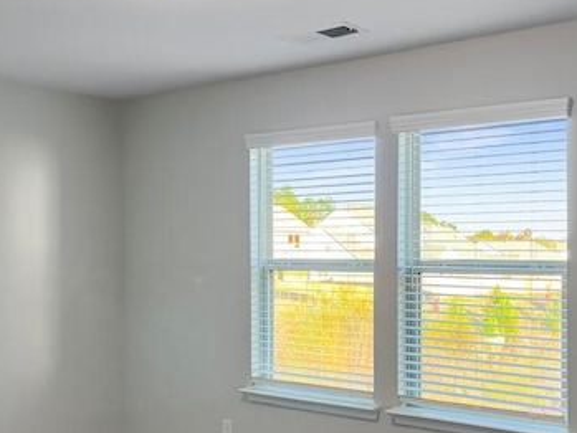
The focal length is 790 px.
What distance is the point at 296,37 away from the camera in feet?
12.3

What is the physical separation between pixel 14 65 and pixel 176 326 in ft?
5.89

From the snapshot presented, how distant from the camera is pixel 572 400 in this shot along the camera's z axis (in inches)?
131

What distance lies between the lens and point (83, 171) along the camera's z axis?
519cm

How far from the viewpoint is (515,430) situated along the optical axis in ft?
11.3

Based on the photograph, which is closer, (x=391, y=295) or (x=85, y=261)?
(x=391, y=295)

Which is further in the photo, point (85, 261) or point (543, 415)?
point (85, 261)

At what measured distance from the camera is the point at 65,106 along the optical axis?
5.10 m

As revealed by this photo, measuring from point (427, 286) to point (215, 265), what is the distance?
1461 millimetres

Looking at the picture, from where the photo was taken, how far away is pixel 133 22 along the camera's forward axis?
3.56 m

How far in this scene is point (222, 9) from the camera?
11.0 ft

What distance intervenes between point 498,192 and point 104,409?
10.1 feet

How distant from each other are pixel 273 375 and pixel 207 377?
51 centimetres

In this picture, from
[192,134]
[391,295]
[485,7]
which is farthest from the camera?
[192,134]

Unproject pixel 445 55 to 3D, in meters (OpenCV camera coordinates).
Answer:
(0.76, -0.78, 3.82)

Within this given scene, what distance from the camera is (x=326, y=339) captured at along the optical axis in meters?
4.27

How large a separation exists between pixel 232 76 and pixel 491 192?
1.75 m

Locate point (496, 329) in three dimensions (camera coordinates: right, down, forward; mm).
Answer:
(972, 528, 3599)

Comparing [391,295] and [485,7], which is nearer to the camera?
[485,7]

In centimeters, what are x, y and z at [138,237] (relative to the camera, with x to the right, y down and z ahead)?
(-99, 14, 528)

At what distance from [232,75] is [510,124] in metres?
1.70

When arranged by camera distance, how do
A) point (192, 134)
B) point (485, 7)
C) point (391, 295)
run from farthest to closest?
point (192, 134) > point (391, 295) > point (485, 7)

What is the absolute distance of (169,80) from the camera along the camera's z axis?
4.74 m
